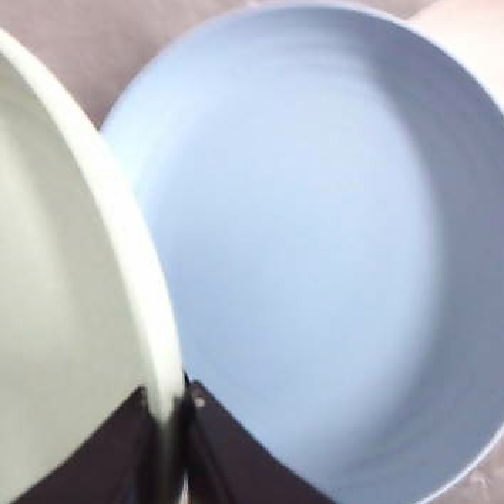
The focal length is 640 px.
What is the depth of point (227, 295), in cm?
28.7
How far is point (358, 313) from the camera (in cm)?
24.9
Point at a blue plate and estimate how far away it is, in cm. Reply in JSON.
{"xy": [335, 185], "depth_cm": 25.5}
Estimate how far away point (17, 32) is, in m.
0.397
